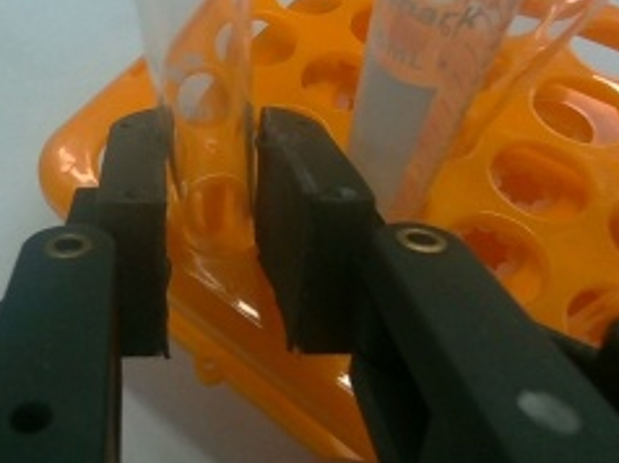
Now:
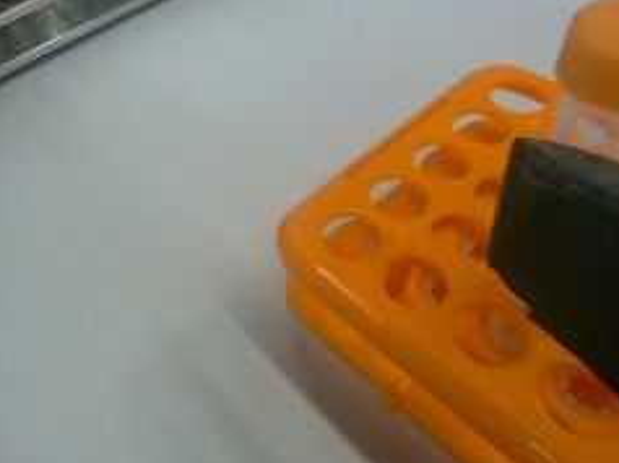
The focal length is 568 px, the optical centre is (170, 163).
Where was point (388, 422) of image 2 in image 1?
[213, 383]
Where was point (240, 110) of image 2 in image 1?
[36, 2]
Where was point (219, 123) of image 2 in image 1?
[9, 21]
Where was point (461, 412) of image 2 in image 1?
[281, 388]
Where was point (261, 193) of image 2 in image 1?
[59, 106]
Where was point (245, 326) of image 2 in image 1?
hidden
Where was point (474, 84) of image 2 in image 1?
out of view
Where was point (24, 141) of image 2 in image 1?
out of view
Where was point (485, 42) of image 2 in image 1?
out of view
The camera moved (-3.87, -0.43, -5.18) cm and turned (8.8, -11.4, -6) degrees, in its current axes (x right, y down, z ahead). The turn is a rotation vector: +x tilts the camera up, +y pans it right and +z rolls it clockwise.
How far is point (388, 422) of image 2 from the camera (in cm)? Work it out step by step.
Same point in image 1: (213, 383)
Lens distortion: small
Without the rotation = (213, 383) rotated by (-8.8, 11.4, 6) degrees = (307, 510)
Disparity in y = 510 − 422 = 88 px
Pixels from centre = 510 − 163 = 347 px
Depth = (focal length × move down − pixels from centre × move ahead) / disparity = (568 × (-0.43) − 347 × (-5.18)) / 88 = (-244.24 − (-1797.46)) / 88 = 1553.22 / 88 = 17.7 cm
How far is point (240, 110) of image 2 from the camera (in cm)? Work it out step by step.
Same point in image 1: (36, 2)
Lens distortion: small
Without the rotation = (36, 2) rotated by (-8.8, 11.4, 6) degrees = (166, 89)
Disparity in x = 166 − 240 = -74 px
Pixels from centre = 166 − 170 = -4 px
Depth = (focal length × move right − pixels from centre × move ahead) / disparity = (568 × (-3.87) − (-4) × (-5.18)) / (-74) = (-2198.16 − 20.72) / (-74) = -2218.88 / (-74) = 30.0 cm
